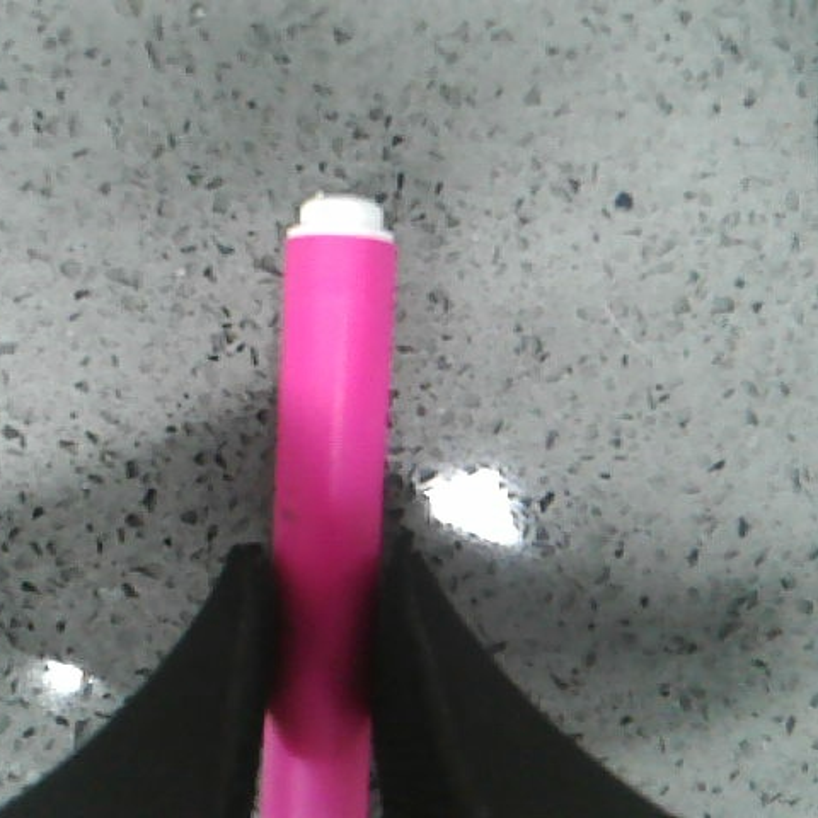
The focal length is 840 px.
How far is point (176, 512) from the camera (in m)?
0.126
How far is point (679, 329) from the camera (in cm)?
12.8
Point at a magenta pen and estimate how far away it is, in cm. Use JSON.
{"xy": [338, 251], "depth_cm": 10.1}
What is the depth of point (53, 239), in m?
0.124
